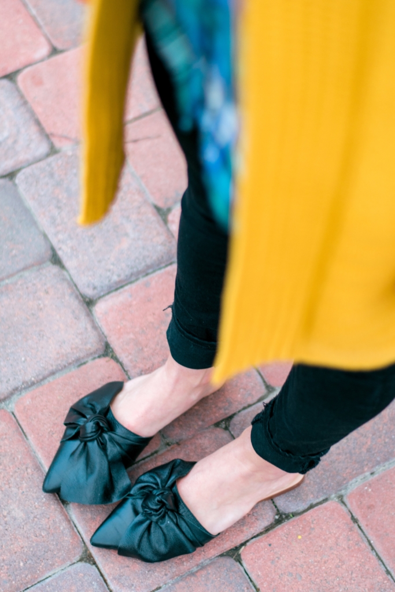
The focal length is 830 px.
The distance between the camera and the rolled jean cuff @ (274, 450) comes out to 1038 mm.
